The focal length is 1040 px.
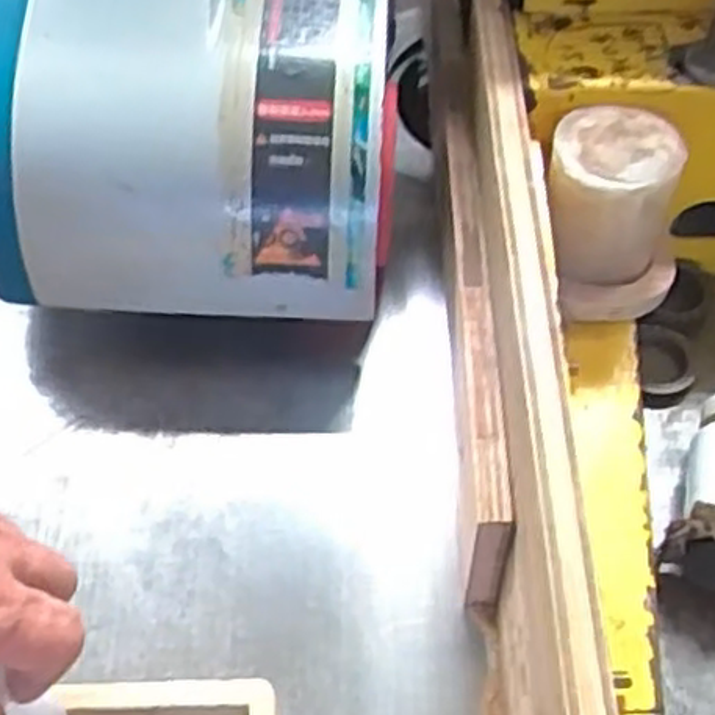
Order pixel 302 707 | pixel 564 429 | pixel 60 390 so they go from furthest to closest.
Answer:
pixel 60 390
pixel 302 707
pixel 564 429

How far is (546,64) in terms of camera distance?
543 mm

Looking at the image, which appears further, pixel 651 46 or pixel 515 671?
pixel 651 46

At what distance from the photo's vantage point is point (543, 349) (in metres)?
0.433

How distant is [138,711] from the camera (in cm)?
41.2

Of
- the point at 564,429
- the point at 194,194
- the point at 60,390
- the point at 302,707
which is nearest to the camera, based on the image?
the point at 564,429

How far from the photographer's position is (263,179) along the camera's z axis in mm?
529

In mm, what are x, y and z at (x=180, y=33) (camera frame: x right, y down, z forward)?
(-91, -167, 544)

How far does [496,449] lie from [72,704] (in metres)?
0.207

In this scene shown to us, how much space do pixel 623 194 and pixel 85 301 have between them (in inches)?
11.40

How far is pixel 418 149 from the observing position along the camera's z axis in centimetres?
70.7

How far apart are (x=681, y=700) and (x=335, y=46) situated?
0.369 m

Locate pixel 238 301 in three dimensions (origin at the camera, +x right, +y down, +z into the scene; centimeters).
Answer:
(-6.5, -3.1, 56.8)

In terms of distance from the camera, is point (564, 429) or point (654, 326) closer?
point (564, 429)

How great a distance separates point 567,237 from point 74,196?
25.2 cm

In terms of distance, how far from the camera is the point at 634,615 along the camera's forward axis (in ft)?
1.505

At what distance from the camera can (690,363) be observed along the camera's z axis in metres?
0.618

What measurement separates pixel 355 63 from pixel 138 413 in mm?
227

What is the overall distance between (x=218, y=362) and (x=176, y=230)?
9.4 cm

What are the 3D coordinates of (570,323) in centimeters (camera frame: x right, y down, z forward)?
(11.2, -1.8, 55.0)

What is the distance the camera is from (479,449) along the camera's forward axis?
466mm

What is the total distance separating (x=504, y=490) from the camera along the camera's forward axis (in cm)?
45.4

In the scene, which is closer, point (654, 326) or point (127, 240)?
point (127, 240)
